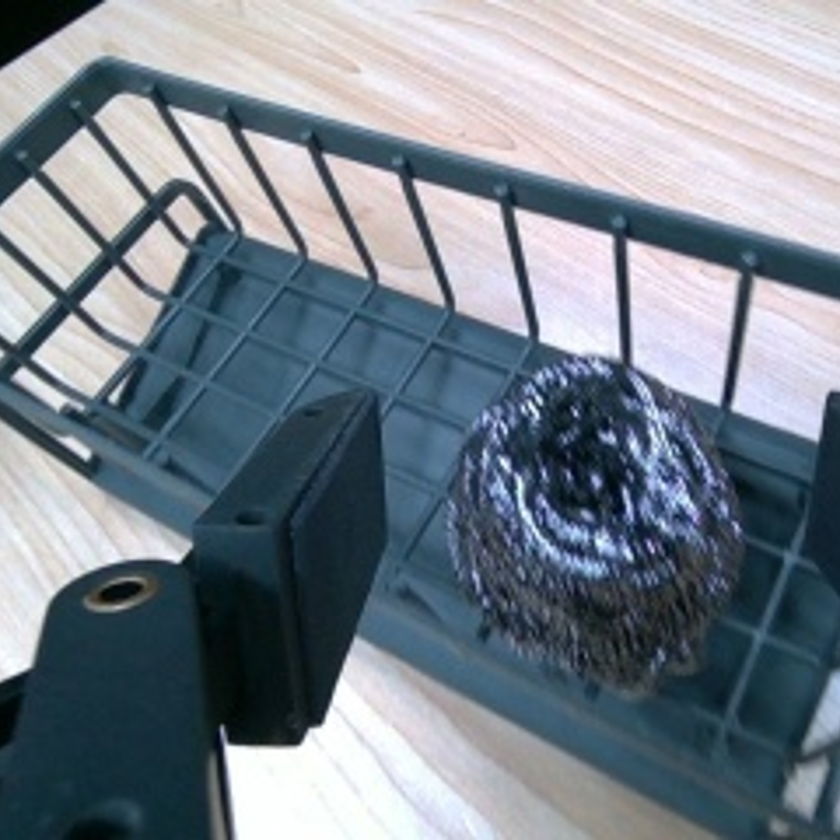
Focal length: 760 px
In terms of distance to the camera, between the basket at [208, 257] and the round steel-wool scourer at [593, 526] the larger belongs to the basket.
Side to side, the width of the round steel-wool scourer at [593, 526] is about 52 mm.
